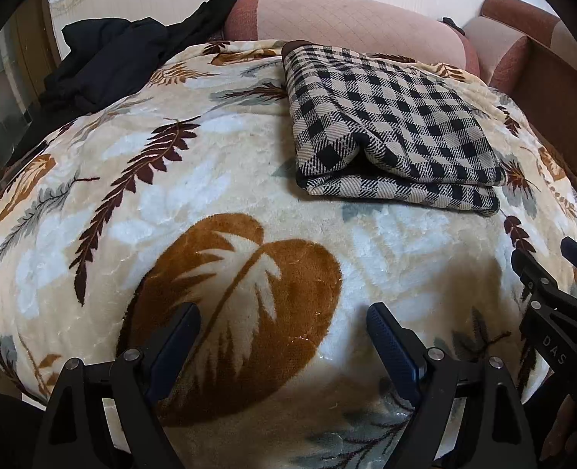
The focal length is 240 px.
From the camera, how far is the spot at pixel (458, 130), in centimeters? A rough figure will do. Around 16 centimeters
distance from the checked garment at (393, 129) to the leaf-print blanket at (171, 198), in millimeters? Around 185 millimeters
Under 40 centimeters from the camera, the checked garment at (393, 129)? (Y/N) Y
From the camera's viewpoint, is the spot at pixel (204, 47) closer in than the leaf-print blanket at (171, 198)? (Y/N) N
